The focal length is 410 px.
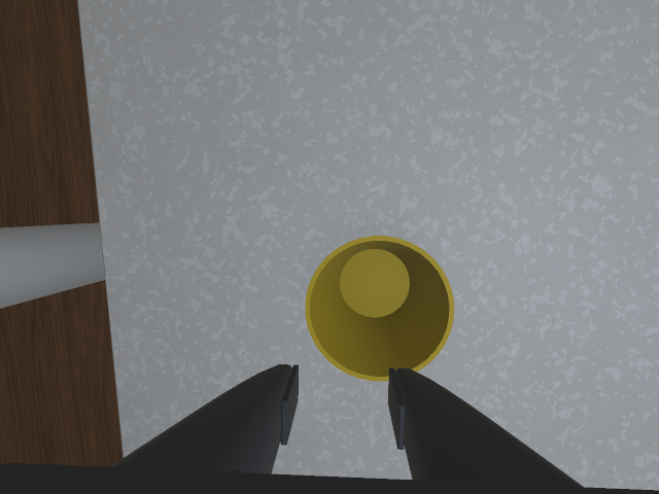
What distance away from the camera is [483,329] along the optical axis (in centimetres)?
33.9

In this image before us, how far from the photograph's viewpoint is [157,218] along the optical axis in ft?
1.159

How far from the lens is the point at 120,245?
1.175 ft

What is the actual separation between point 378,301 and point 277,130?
0.164 metres

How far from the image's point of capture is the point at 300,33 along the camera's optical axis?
12.97 inches

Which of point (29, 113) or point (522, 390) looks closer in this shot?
point (522, 390)

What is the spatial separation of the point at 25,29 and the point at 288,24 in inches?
43.68

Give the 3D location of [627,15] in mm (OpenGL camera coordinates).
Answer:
(225, 174, -309)

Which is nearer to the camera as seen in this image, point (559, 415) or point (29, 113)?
point (559, 415)

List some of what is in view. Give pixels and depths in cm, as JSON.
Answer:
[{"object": "cup", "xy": [379, 307], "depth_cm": 34.1}]

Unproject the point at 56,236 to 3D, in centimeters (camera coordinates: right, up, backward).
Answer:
(-34.0, 1.3, -51.1)

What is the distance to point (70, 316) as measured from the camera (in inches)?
43.97

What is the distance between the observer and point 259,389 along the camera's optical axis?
0.115m

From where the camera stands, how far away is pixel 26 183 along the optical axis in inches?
43.00

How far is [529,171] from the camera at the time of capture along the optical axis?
32.5 centimetres

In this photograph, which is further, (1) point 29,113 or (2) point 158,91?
(1) point 29,113

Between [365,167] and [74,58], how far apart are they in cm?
107.3

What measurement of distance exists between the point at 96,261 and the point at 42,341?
2.528 feet
